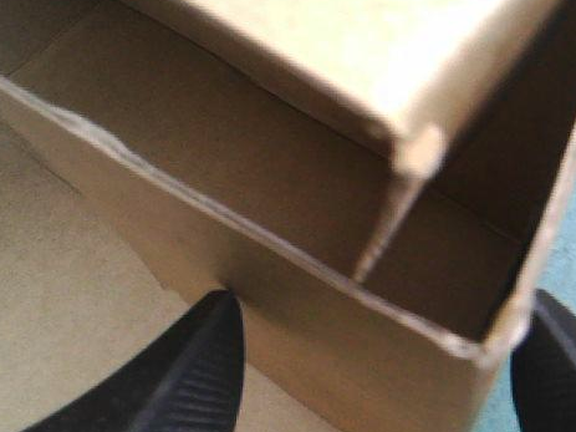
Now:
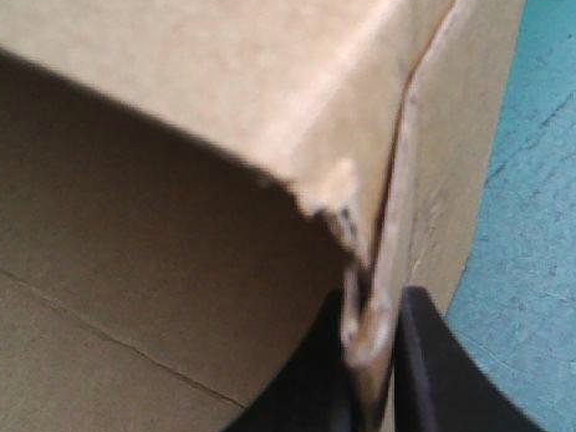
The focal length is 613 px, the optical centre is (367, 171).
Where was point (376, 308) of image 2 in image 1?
moved
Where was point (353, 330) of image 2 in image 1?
moved
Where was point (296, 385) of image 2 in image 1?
on the gripper
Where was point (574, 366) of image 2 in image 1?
hidden
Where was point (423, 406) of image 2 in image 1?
on the gripper
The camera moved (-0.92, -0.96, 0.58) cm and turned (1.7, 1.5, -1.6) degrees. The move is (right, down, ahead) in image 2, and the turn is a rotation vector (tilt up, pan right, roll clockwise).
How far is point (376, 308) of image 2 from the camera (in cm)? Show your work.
In image 1: it moved, so can't triangulate
Depth ≈ 9.1 cm
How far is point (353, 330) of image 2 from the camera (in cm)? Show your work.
In image 1: it moved, so can't triangulate
Depth ≈ 9.0 cm
